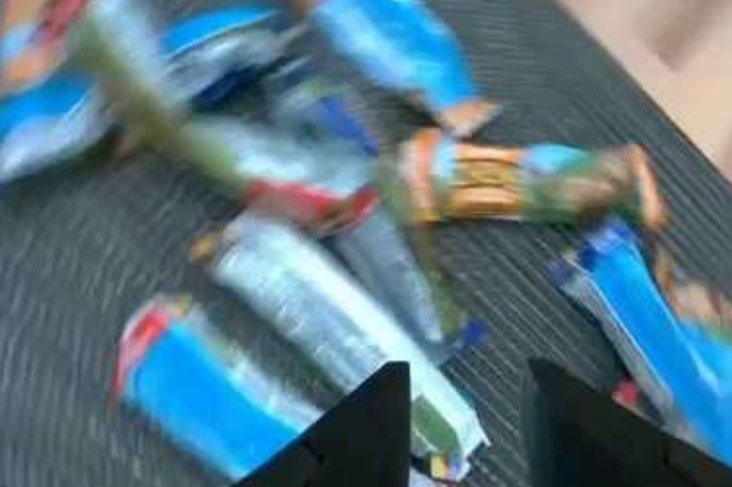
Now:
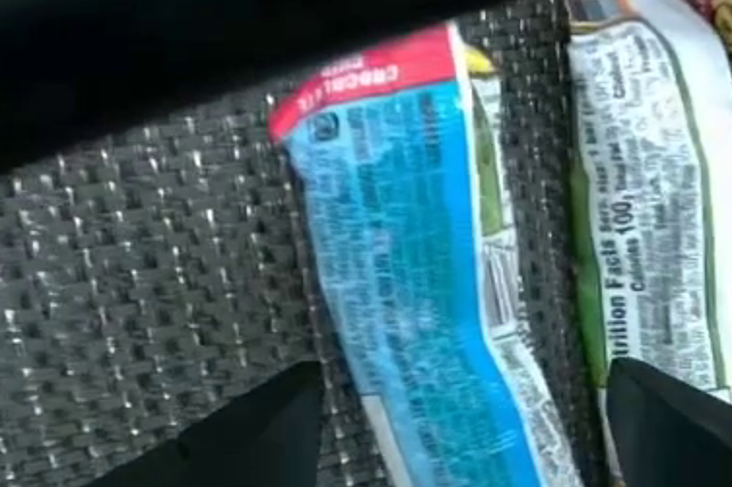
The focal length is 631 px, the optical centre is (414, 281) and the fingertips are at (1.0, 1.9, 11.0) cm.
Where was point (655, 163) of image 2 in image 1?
[288, 290]
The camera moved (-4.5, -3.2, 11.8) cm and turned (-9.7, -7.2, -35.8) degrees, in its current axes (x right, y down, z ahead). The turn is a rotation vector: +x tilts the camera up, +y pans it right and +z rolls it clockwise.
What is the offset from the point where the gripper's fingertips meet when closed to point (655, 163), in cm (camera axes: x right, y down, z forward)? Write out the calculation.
In image 1: (288, 290)
Lens distortion: small
Corrected for the turn = (288, 290) rotated by (9.7, 7.2, 35.8) degrees = (413, 138)
Disparity in x = 413 − 655 = -242 px
Pixels from centre = 413 − 414 = -1 px
Depth = (focal length × move right − pixels from centre × move ahead) / disparity = (631 × (-4.5) − (-1) × 11.8) / (-242) = (-2839.5 − (-11.8)) / (-242) = -2827.7 / (-242) = 11.7 cm
Right of the camera = (x − centre x) × depth / focal length = (655 − 414) × 11.7 / 631 = 4.5 cm
Down from the camera = (y − centre y) × depth / focal length = (163 − 281) × 11.7 / 631 = -2.2 cm
From the fingertips = (right, down, depth) − fingertips = (4.5, -2.2, 11.7) − (1.0, 1.9, 11.0) = (3.5, -4.1, 0.7) cm
Would closing now pinch that exact spot? no
